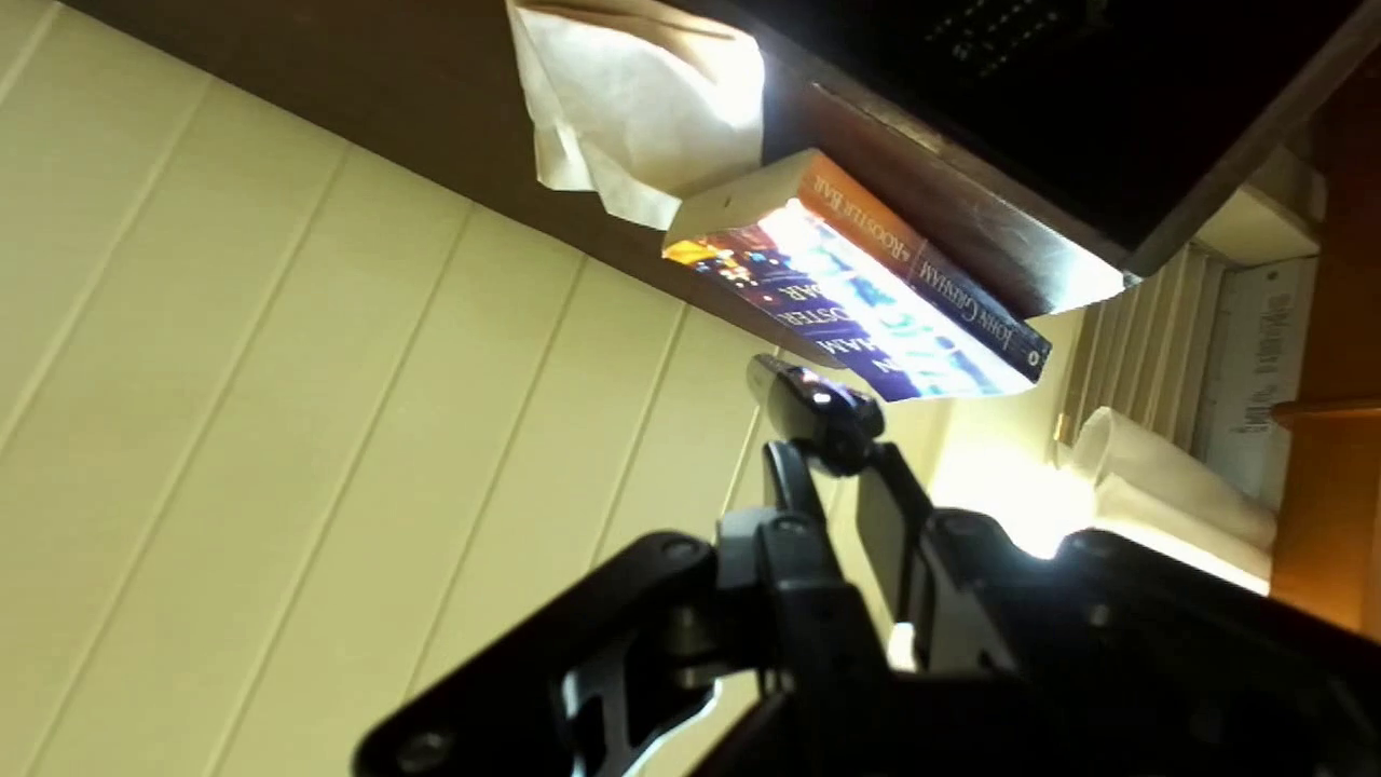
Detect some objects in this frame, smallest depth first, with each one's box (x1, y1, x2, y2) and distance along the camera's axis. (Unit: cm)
- white paper napkin: [508, 0, 764, 229], 33.9 cm
- paperback book: [664, 150, 1051, 401], 35.6 cm
- white paper roll: [1063, 407, 1276, 553], 66.7 cm
- white cardboard box: [1192, 258, 1316, 510], 85.5 cm

